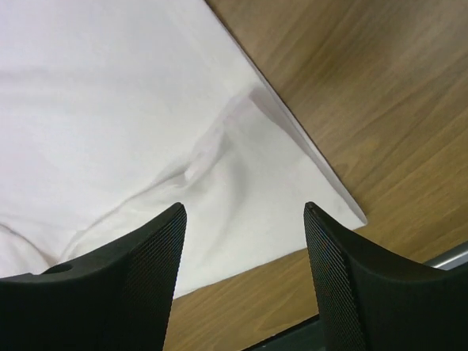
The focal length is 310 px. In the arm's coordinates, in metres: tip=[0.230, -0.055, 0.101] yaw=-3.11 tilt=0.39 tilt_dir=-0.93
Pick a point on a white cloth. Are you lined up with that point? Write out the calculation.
White cloth: at (131, 118)
Spot straight below the gripper: (275, 130)
Error right in the picture: about -0.116 m
Error up in the picture: about 0.001 m
Picture right, in the arm's axes = (cos(yaw), sin(yaw)) = (cos(-3.11), sin(-3.11)) = (-1.000, -0.032)
Picture up, in the arm's axes = (-sin(yaw), cos(yaw)) = (0.032, -1.000)
Move = error right * picture right + error up * picture up = -0.116 * (-1.000, -0.032) + 0.001 * (0.032, -1.000) = (0.116, 0.003) m
New position = tip + move = (0.230, -0.055) + (0.116, 0.003) = (0.346, -0.052) m
Distance to move = sqrt(0.116^2 + 0.003^2) = 0.116 m
Lined up (within 0.02 m)? 0.116 >= 0.02, so no
